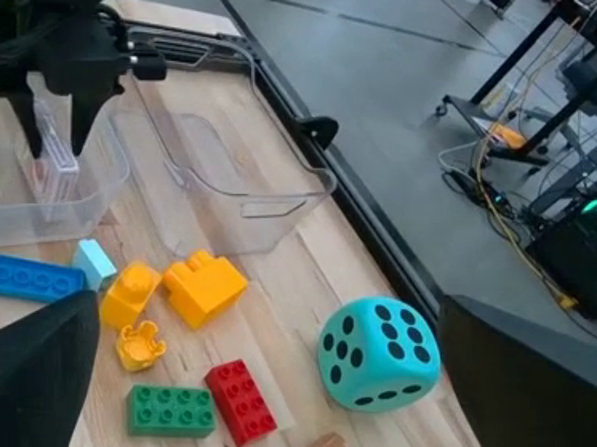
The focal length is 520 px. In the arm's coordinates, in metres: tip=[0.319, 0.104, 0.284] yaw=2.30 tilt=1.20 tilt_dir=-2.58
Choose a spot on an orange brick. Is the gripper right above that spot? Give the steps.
Orange brick: pixel (207, 284)
Spot straight below the gripper: below the picture
Error right in the picture: about 0.086 m
Error up in the picture: about 0.241 m
Picture right, in the arm's axes = (cos(yaw), sin(yaw)) = (cos(2.30), sin(2.30)) = (-0.666, 0.746)
Picture up, in the arm's axes = (-sin(yaw), cos(yaw)) = (-0.746, -0.666)
Move = error right * picture right + error up * picture up = 0.086 * (-0.666, 0.746) + 0.241 * (-0.746, -0.666) = (-0.237, -0.096) m
New position = tip + move = (0.319, 0.104) + (-0.237, -0.096) = (0.082, 0.008) m
Distance to move = sqrt((-0.237)^2 + (-0.096)^2) = 0.256 m
Lined up (within 0.02 m)? 0.256 >= 0.02, so no
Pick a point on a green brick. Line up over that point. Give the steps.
Green brick: pixel (170, 409)
Spot straight below the gripper: below the picture
Error right in the picture: about 0.064 m
Error up in the picture: about 0.121 m
Picture right, in the arm's axes = (cos(yaw), sin(yaw)) = (cos(2.30), sin(2.30)) = (-0.666, 0.746)
Picture up, in the arm's axes = (-sin(yaw), cos(yaw)) = (-0.746, -0.666)
Move = error right * picture right + error up * picture up = 0.064 * (-0.666, 0.746) + 0.121 * (-0.746, -0.666) = (-0.133, -0.033) m
New position = tip + move = (0.319, 0.104) + (-0.133, -0.033) = (0.186, 0.071) m
Distance to move = sqrt((-0.133)^2 + (-0.033)^2) = 0.137 m
Lined up before the move (within 0.02 m)? 0.137 >= 0.02, so no
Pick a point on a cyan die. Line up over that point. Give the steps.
Cyan die: pixel (376, 342)
Spot straight below the gripper: below the picture
Error right in the picture: about 0.228 m
Error up in the picture: about 0.188 m
Picture right, in the arm's axes = (cos(yaw), sin(yaw)) = (cos(2.30), sin(2.30)) = (-0.666, 0.746)
Picture up, in the arm's axes = (-sin(yaw), cos(yaw)) = (-0.746, -0.666)
Move = error right * picture right + error up * picture up = 0.228 * (-0.666, 0.746) + 0.188 * (-0.746, -0.666) = (-0.292, 0.045) m
New position = tip + move = (0.319, 0.104) + (-0.292, 0.045) = (0.027, 0.149) m
Distance to move = sqrt((-0.292)^2 + 0.045^2) = 0.295 m
Lined up before the move (within 0.02 m)? 0.295 >= 0.02, so no
